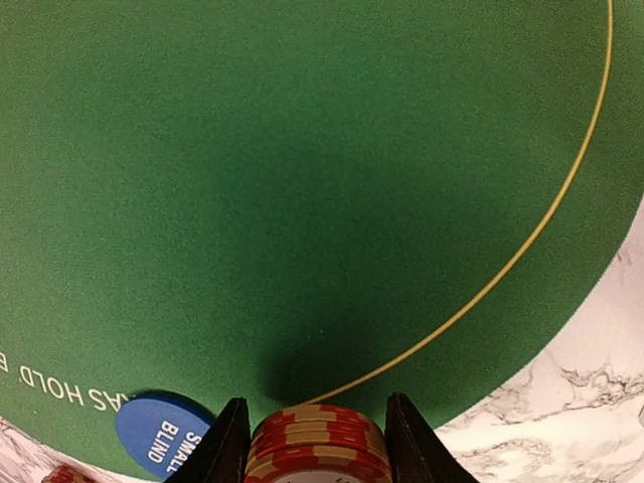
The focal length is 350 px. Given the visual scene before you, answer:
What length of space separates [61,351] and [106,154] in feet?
0.262

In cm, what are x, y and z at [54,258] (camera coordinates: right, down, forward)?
(-9.0, 0.6, 9.8)

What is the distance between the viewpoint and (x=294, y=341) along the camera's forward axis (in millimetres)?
100

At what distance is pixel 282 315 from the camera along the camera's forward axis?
3.88 inches

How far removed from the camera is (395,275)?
3.74 inches

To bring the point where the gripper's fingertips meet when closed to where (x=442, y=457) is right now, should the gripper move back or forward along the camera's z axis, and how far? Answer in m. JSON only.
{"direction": "back", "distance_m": 0.033}

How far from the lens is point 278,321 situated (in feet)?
0.324

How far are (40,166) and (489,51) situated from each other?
0.480 ft

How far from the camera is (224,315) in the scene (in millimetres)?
99

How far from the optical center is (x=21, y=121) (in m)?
0.087

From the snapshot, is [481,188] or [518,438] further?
[518,438]

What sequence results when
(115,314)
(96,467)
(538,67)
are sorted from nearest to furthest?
(538,67) → (115,314) → (96,467)

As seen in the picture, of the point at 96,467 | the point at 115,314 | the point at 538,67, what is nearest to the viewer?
the point at 538,67

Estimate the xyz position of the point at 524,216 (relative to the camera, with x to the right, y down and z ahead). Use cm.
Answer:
(6.3, -0.7, 9.0)

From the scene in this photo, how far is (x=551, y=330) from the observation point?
9.8cm

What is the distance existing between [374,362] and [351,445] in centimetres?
3.2

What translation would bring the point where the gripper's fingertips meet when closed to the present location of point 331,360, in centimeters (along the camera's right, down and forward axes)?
(0.4, -1.5, 0.8)

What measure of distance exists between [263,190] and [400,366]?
0.067 meters

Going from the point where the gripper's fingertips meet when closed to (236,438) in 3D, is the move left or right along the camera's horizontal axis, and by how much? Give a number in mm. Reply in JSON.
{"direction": "left", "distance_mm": 22}

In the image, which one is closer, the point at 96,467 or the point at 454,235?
the point at 454,235

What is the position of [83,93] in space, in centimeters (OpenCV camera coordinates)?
(-7.3, -4.6, 8.6)

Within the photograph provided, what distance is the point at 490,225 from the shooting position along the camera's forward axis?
91 millimetres

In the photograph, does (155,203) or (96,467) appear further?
(96,467)

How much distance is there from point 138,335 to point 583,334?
0.527 feet

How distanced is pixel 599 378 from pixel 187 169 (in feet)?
0.581

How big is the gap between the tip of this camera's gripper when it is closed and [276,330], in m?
0.028

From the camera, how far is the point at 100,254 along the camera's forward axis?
97 millimetres
